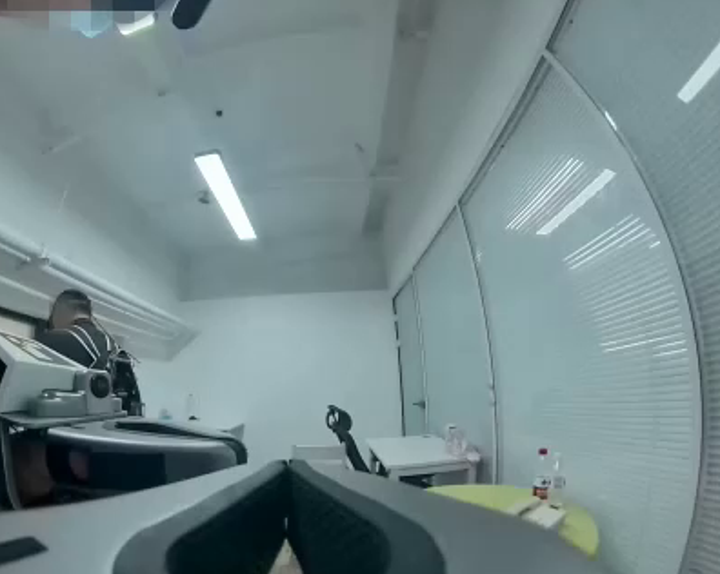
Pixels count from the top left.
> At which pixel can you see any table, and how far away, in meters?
[488, 494], 1.00 meters
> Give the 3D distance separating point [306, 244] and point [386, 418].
2.66 meters.
